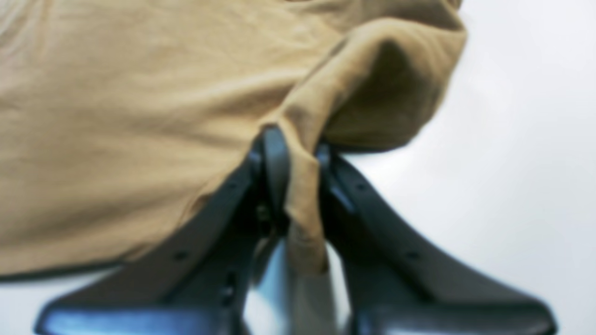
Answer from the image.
The distance between the lens and point <592, 94> is 5.4 inches.
Point <481, 69> appears at a camera distance of 5.4 inches.
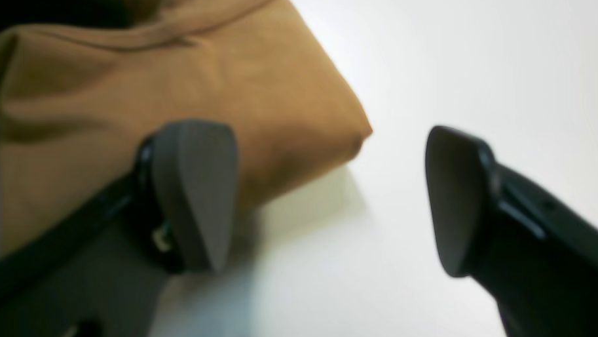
The distance between the lens and point <361, 11> is 9.5 inches.
Point <112, 15> appears at a camera distance of 6.8 inches.
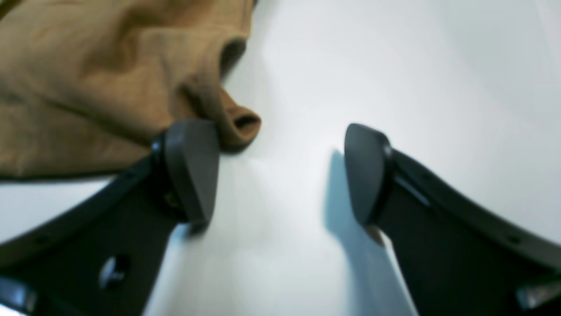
The distance between the lens and point <142, 49> is 4.5 inches.
Point <279, 59> appears at a camera distance of 5.9 inches.
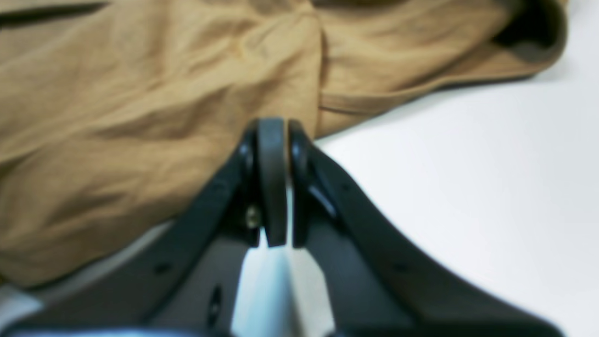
The distance between the lens and point <451, 15> is 7.2 inches.
Point <555, 106> appears at a camera distance of 6.1 inches.
